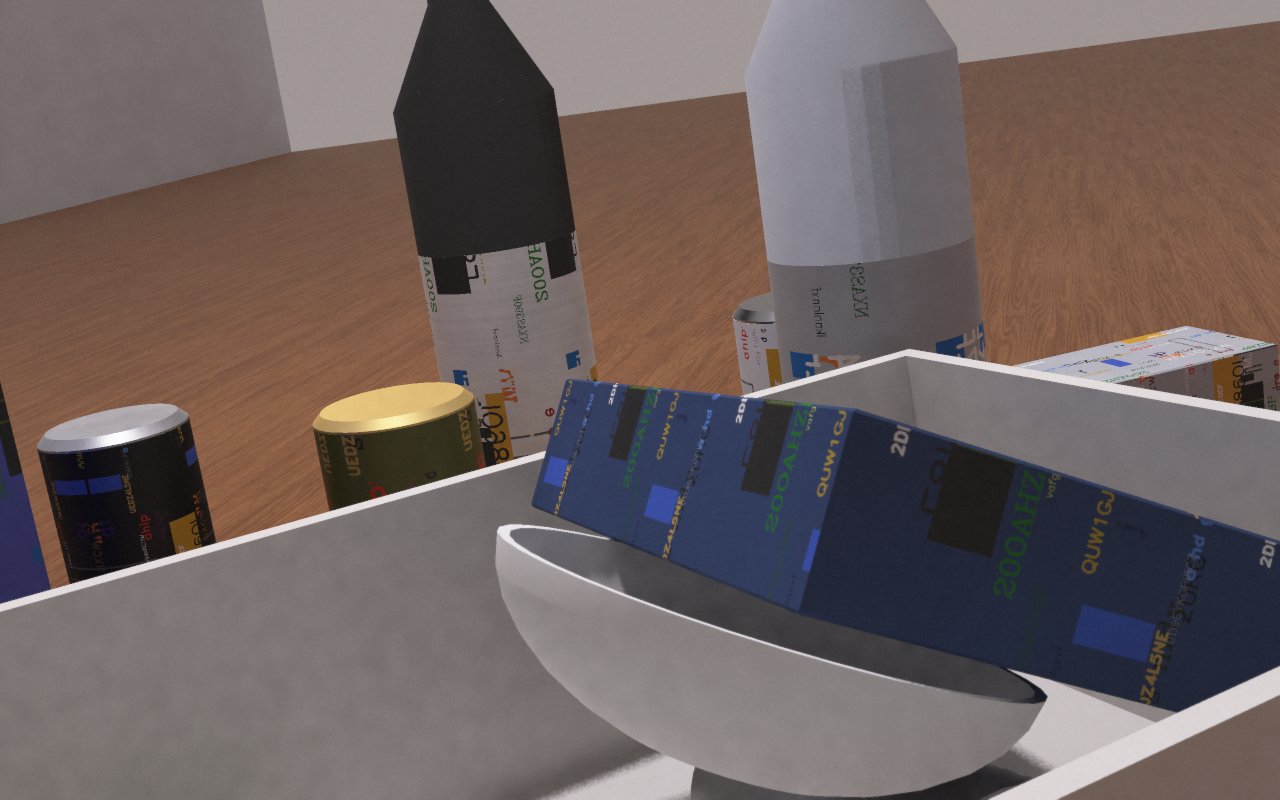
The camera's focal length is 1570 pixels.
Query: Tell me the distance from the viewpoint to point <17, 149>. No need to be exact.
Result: The distance between the lens and point <17, 149> is 407 cm.
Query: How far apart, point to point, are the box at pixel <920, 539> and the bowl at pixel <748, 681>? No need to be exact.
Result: The box at pixel <920, 539> and the bowl at pixel <748, 681> sit about 5 cm from each other.
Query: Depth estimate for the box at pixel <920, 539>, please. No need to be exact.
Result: The photo places the box at pixel <920, 539> at a depth of 33 cm.
